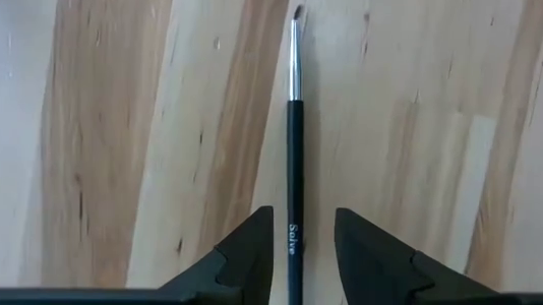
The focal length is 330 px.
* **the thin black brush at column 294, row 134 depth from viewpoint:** 12 centimetres
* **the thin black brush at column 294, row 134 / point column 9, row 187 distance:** 12 centimetres
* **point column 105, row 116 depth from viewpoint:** 13 centimetres
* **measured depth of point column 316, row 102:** 13 centimetres
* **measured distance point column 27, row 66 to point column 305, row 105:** 11 centimetres
